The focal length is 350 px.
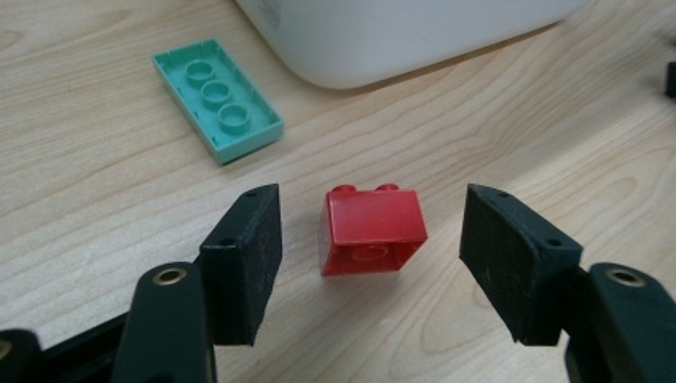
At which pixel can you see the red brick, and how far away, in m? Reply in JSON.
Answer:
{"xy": [370, 230], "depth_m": 0.110}

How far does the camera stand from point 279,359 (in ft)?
0.377

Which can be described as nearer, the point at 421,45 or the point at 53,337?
the point at 53,337

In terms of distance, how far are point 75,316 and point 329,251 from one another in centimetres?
8.5

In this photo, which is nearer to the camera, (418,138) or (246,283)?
(246,283)

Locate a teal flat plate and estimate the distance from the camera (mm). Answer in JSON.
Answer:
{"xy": [217, 98], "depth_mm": 159}

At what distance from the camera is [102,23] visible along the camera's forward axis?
0.183 metres

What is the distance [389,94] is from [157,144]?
0.119 meters

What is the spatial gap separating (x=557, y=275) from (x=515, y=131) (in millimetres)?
143

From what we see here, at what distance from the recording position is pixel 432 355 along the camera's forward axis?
124 millimetres

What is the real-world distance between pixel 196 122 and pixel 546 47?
0.238 m

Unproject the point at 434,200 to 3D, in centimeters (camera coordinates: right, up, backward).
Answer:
(4.4, -0.4, -15.8)

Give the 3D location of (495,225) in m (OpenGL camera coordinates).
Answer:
(0.038, -0.008, -0.083)

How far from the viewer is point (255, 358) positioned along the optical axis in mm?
114

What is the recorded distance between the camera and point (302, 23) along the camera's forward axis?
14.4 cm

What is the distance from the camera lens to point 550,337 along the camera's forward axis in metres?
0.072

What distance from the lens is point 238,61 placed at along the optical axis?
0.184 meters

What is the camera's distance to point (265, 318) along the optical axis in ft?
0.396

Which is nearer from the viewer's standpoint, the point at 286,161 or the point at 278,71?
the point at 286,161
